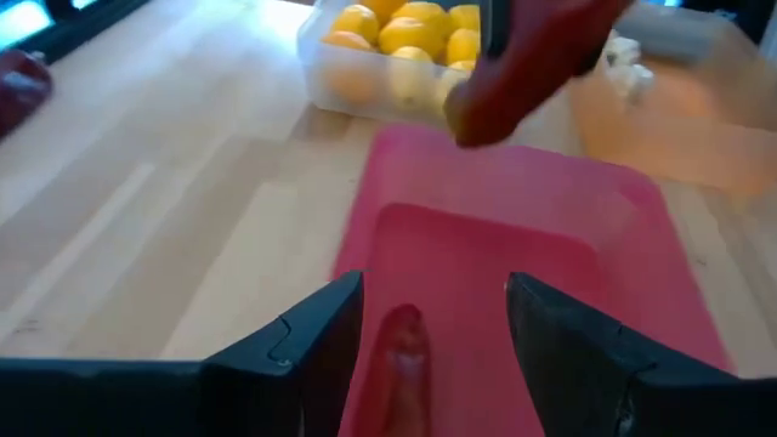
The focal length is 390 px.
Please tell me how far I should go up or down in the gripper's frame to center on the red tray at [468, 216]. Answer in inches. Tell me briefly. Move 1.8 inches down.
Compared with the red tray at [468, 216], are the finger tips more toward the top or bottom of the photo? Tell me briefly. The finger tips are closer to the bottom edge than the red tray at [468, 216].
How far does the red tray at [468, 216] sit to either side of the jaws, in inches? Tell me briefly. I'd say 1.9 inches right.
